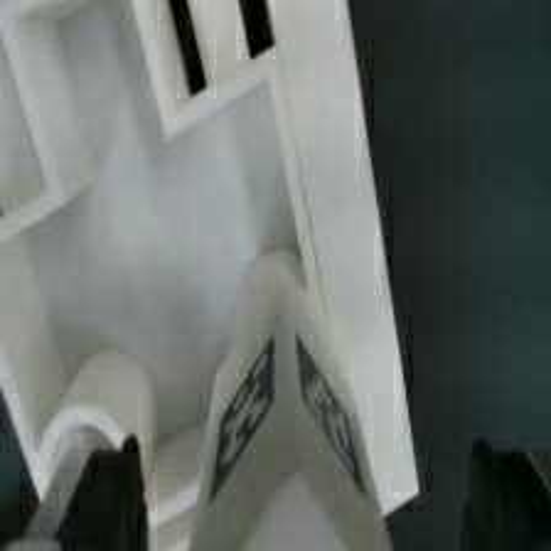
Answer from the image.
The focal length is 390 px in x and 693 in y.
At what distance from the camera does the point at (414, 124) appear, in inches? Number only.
5.6
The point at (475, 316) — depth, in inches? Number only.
6.2
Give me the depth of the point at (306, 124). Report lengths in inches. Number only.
4.5
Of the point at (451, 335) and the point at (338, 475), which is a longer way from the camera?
point at (451, 335)
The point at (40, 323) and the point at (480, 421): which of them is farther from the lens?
point at (480, 421)
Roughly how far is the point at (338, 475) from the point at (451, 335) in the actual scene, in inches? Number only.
4.0
